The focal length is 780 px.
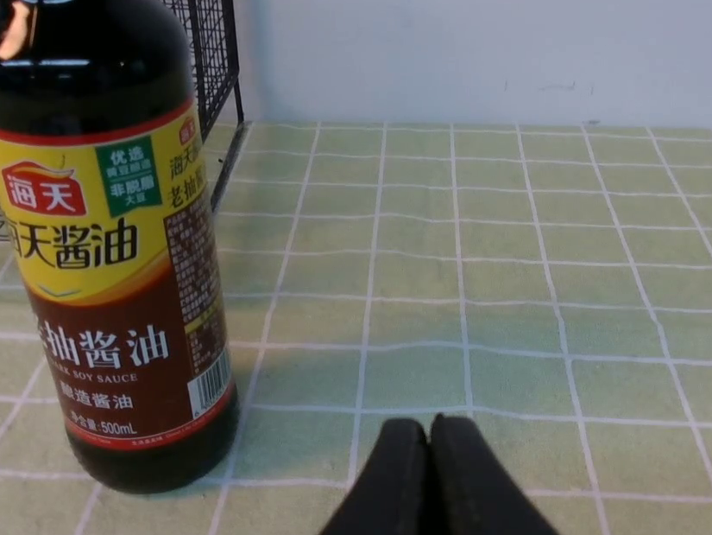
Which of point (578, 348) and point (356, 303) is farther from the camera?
point (356, 303)

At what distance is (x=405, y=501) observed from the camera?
0.089 m

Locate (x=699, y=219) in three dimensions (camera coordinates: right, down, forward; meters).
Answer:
(0.211, -0.029, 0.472)

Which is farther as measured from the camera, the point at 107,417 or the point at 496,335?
the point at 496,335

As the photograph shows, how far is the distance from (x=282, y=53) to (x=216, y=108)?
8.4 cm

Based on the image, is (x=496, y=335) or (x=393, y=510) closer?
(x=393, y=510)

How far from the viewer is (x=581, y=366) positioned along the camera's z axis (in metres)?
0.364

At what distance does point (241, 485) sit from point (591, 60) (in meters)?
0.399

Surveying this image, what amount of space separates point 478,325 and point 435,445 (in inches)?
11.48

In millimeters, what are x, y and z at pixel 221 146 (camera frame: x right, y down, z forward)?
(-94, -85, 556)

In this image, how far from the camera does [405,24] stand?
54.7cm

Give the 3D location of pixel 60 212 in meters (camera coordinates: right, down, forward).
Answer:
(-0.082, -0.015, 0.224)

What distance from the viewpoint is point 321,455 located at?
0.324m

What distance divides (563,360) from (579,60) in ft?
0.904

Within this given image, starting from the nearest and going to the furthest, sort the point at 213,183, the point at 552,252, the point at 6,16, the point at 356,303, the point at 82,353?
1. the point at 6,16
2. the point at 82,353
3. the point at 356,303
4. the point at 552,252
5. the point at 213,183

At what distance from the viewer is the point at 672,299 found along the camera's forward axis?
0.407 m

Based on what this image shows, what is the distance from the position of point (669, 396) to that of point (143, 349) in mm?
230

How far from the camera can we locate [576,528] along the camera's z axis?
292 mm

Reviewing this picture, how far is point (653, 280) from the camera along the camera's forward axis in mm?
420

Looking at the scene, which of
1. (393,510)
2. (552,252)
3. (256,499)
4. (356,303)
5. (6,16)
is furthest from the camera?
(552,252)

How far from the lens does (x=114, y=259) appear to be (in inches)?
9.34

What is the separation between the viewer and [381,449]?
0.338 ft

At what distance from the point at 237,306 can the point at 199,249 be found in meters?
0.148
